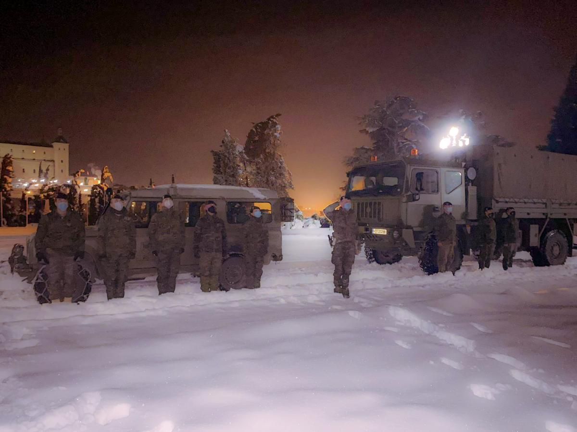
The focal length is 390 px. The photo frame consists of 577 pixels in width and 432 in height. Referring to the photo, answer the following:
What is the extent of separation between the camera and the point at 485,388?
3.67m

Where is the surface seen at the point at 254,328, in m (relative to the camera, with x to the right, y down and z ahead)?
(-0.45, 1.50, 5.16)

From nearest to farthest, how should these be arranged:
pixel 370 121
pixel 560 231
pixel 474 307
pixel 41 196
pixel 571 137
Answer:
1. pixel 474 307
2. pixel 560 231
3. pixel 370 121
4. pixel 571 137
5. pixel 41 196

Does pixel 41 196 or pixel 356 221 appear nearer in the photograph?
pixel 356 221

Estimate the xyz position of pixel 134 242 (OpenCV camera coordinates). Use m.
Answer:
(-2.63, 0.45, 6.66)

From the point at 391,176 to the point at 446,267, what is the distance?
2562 mm

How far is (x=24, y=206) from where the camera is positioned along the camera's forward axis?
4403 cm

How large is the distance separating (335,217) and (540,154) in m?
7.48

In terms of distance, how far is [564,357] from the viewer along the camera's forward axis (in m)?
4.45

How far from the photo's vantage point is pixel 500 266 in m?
10.9

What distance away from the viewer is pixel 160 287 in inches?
274

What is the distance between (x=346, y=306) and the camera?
637cm

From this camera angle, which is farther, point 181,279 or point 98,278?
point 181,279

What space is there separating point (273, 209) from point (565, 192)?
30.2ft

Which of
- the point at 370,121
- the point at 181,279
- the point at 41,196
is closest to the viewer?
the point at 181,279

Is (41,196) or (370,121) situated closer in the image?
(370,121)

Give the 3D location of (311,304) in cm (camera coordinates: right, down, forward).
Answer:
(38, 149, 653)

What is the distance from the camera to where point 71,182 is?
55.0 metres

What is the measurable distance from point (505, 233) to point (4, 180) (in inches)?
2160

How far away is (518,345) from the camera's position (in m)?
4.74

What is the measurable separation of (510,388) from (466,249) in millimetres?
6715

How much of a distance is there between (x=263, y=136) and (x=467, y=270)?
81.5 ft

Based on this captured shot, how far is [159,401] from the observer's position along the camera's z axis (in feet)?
11.0
